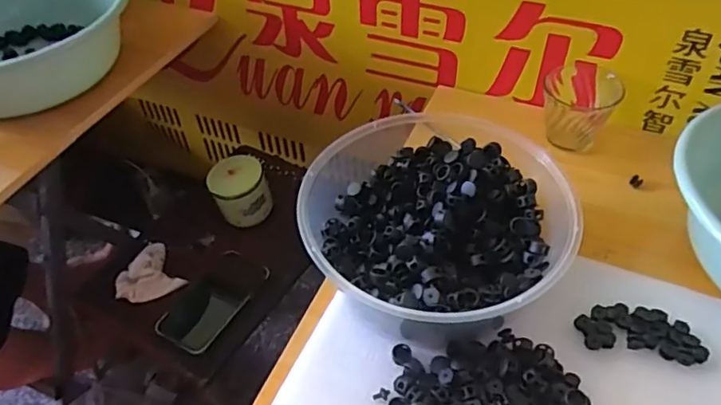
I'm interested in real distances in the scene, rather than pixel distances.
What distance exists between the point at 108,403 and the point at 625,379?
0.91 meters

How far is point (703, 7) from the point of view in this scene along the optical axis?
0.62 meters

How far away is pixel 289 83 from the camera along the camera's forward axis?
3.192ft

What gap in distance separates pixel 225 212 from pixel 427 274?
19.63 inches

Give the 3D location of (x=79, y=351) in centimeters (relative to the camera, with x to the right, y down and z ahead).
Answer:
(-57.9, 30.6, 114.8)

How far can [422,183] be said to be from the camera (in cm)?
58.0

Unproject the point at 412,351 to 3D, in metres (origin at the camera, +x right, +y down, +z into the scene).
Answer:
(0.047, 0.134, 0.501)

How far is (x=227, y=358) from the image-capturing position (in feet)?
2.48

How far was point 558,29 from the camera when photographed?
676mm

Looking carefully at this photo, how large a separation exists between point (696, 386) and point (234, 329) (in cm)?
55.6

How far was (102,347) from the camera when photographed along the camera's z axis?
112.6 centimetres

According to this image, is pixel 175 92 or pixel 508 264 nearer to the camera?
pixel 508 264

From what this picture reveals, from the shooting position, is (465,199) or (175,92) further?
(175,92)

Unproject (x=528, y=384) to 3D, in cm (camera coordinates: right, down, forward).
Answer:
(14.1, 15.3, 46.7)

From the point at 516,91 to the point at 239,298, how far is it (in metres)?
0.49

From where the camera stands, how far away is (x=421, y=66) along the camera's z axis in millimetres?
804

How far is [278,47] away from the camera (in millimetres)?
921

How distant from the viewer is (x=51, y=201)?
1.02 meters

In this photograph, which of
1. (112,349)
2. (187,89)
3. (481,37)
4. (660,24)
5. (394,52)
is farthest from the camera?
(187,89)

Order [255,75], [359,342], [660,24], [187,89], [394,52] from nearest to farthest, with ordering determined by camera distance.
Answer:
[359,342] → [660,24] → [394,52] → [255,75] → [187,89]

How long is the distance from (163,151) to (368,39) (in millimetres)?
1054

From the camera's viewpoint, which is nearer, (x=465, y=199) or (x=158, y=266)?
(x=465, y=199)

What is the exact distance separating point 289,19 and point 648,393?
0.69 metres
